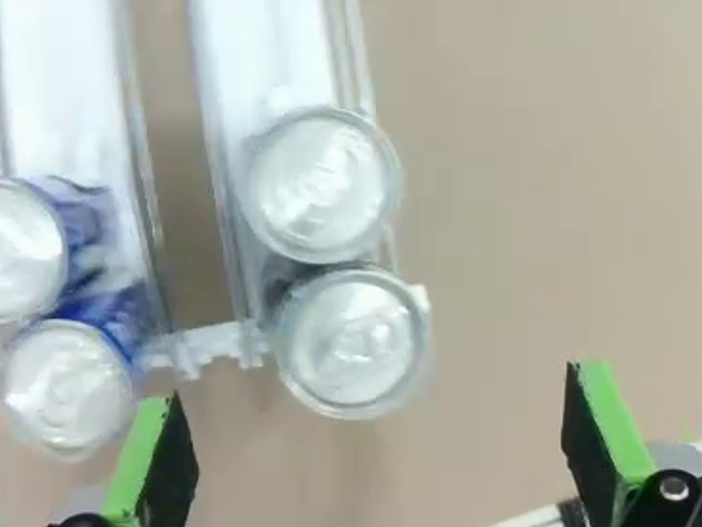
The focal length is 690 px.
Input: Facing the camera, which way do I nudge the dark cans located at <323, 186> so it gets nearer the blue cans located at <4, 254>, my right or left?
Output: right
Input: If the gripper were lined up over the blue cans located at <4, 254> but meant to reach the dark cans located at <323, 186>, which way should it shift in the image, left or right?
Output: right
